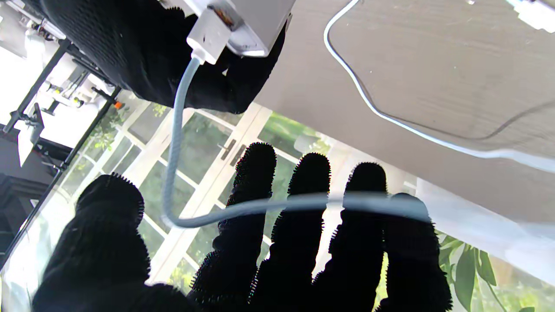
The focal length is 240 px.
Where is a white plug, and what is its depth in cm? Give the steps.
Position in the image: (209, 36)
Edge pixels: (196, 58), (220, 18)
Size in the image = √((220 − 196)² + (58 − 18)²) = 47 px
Physical size ≈ 2.0 cm
Distance = focal length × physical size ÷ size in the image = 240 × 2.0 ÷ 47 = 10.2 cm
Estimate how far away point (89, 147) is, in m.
0.866
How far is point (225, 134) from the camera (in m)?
0.694
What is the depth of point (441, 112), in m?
0.266
